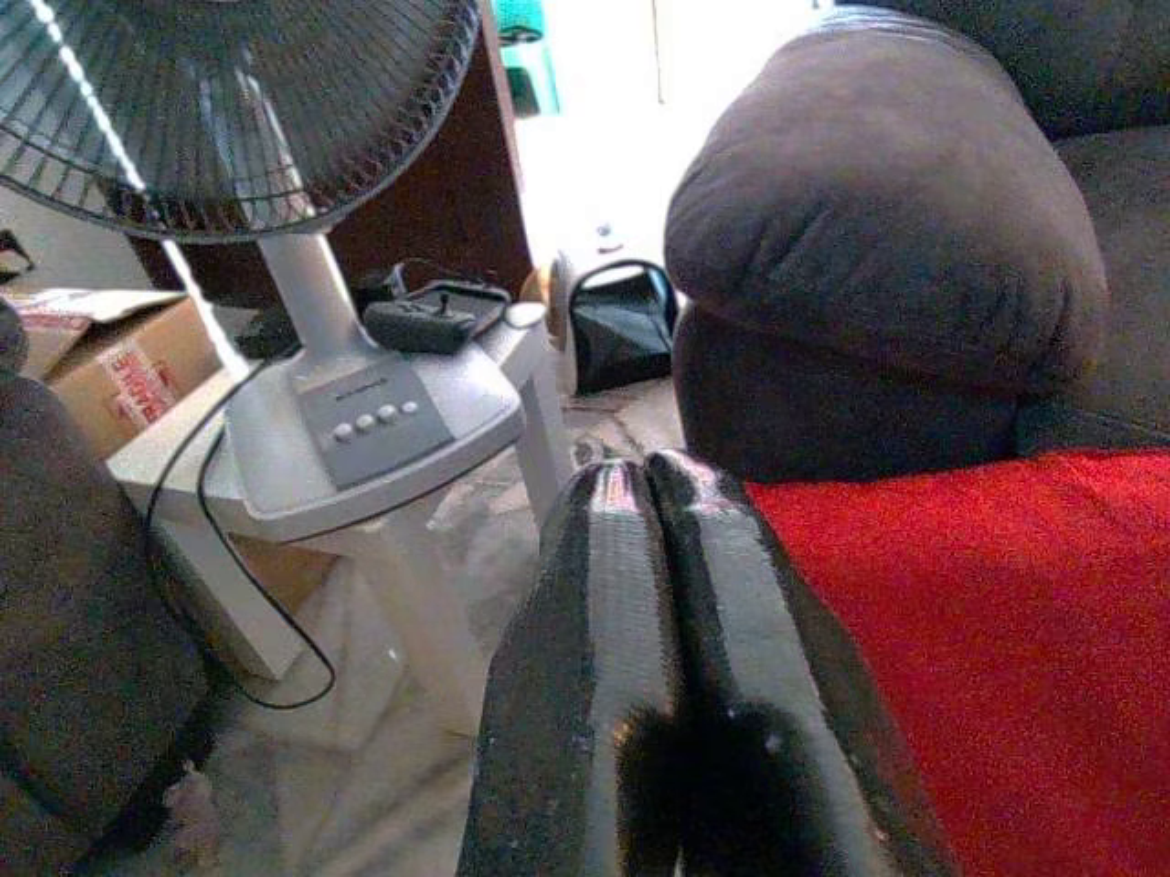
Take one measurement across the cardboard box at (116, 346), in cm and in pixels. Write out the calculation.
True span: about 15.3 cm
Opposite edges: (75, 296), (168, 408)
Apparent span = sqrt((168 - 75)^2 + (408 - 296)^2) = 146 px
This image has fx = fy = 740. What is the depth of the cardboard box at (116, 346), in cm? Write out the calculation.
Distance = focal length * true span / apparent span = 740 * 15.3 / 146 = 77.5 cm
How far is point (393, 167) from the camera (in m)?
0.481
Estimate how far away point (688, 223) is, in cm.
43.3
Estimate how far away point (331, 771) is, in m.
0.773
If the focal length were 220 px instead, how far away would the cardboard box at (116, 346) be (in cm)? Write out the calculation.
Distance = focal length * true span / apparent span = 220 * 15.3 / 146 = 23.1 cm
